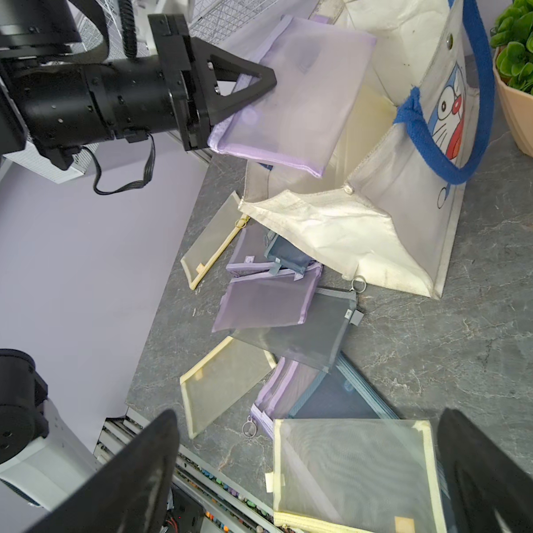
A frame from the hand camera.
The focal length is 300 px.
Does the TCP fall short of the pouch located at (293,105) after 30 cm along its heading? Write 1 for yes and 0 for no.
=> 0
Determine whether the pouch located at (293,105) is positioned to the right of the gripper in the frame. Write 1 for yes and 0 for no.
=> 0
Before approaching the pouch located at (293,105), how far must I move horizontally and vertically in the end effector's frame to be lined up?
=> left 1.4 cm and up 8.3 cm
